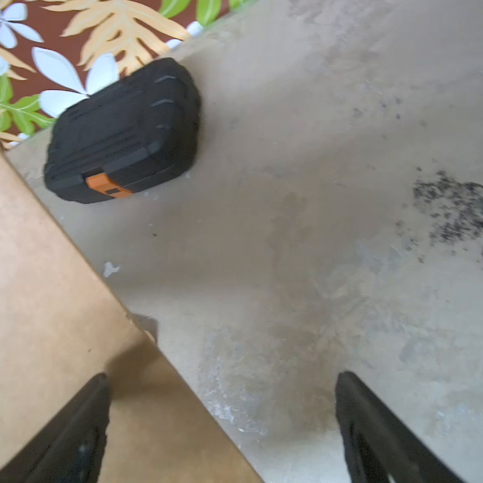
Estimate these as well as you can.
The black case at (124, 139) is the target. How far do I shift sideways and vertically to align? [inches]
4.8 in to the left; 0.7 in up
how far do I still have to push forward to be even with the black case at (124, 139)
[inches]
11.8 in
